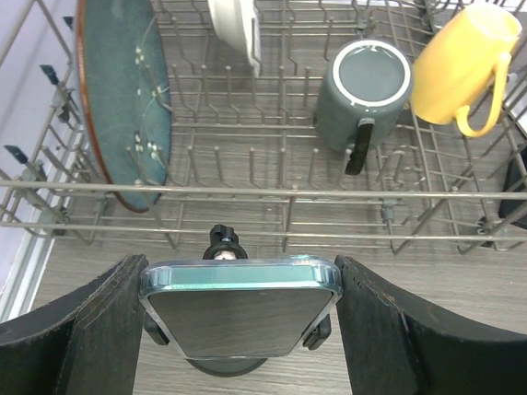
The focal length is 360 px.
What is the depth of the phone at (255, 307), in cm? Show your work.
Physical size ≈ 7.1 cm
Opposite edges: (148, 312), (334, 305)
Size in the image = sqrt((334 - 148)^2 + (312 - 305)^2) = 186 px
Depth = focal length * physical size / size in the image = 360 * 7.1 / 186 = 13.7 cm
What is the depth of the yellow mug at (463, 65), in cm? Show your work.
Physical size ≈ 8.5 cm
Opposite edges: (420, 54), (506, 77)
Size in the image = sqrt((506 - 420)^2 + (77 - 54)^2) = 89 px
Depth = focal length * physical size / size in the image = 360 * 8.5 / 89 = 34.4 cm
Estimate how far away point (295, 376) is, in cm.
34.6
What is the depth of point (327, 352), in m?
0.354
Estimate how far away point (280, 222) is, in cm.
41.4
